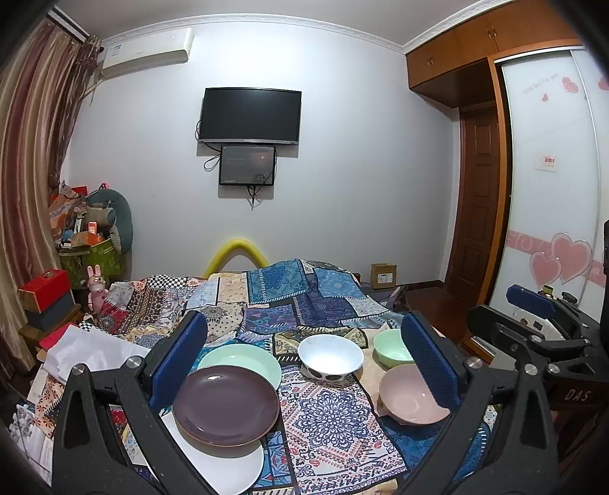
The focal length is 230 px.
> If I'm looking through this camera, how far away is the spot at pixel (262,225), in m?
1.72
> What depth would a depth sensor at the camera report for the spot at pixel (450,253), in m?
2.17
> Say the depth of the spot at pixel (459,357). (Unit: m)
0.07
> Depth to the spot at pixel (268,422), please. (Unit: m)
0.30
